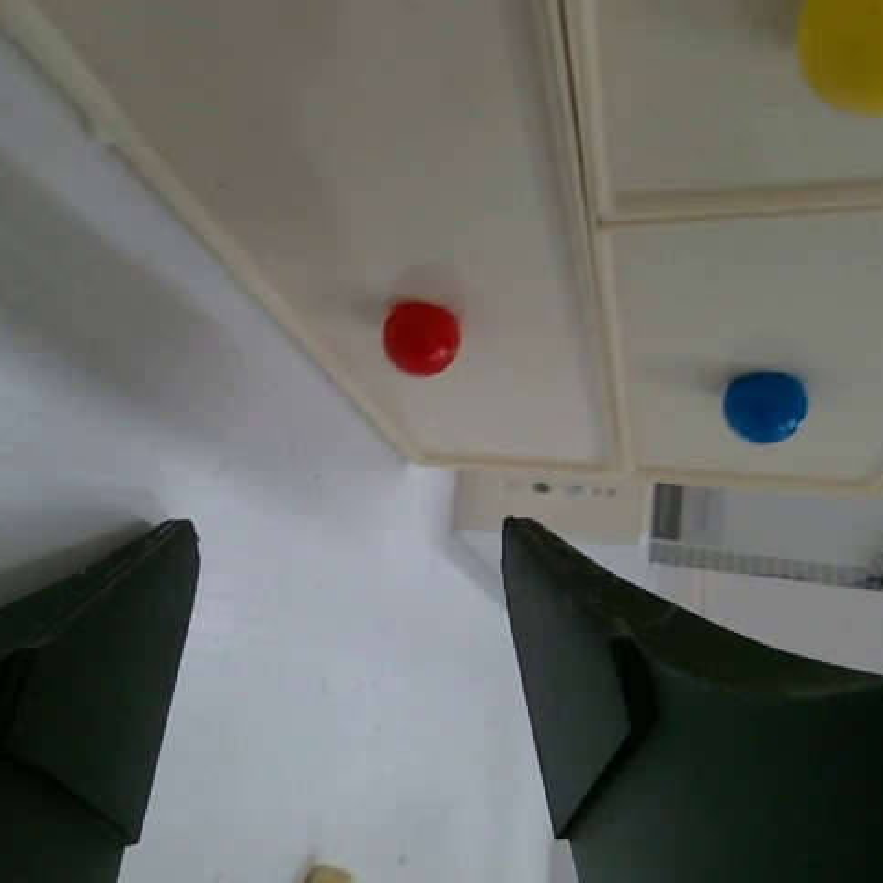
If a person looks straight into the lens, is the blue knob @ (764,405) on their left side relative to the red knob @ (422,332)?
Yes
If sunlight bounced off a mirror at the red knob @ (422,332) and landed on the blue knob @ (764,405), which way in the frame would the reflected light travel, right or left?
Right
